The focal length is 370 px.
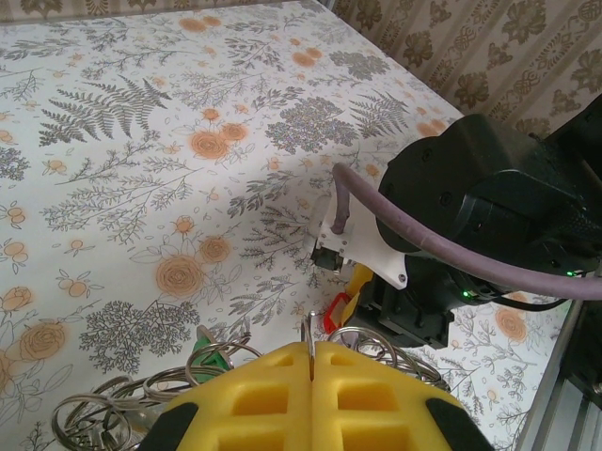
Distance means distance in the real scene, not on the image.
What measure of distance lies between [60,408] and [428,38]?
812 mm

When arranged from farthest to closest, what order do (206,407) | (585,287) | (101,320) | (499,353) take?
1. (499,353)
2. (101,320)
3. (585,287)
4. (206,407)

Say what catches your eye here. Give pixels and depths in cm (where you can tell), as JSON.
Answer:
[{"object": "red tag", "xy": [338, 311], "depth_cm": 32.7}, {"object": "green tag", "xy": [213, 357]}]

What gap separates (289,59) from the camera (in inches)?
23.66

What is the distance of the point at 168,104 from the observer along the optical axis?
446 mm

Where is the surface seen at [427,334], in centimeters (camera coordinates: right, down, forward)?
(8.8, 7.7, 25.9)

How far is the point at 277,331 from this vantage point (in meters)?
0.32

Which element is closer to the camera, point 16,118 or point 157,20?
point 16,118

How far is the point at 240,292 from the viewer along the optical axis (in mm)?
331

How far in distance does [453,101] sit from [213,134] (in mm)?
541

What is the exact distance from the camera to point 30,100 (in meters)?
0.38

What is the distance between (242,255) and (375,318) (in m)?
0.14

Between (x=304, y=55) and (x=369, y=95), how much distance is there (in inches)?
5.14

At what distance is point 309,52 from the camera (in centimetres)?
63.9

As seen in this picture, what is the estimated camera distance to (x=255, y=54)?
0.58 m

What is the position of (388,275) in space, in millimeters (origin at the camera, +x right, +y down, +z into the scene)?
(57, 34, 249)

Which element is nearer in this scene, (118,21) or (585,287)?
(585,287)

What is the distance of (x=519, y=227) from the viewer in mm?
167
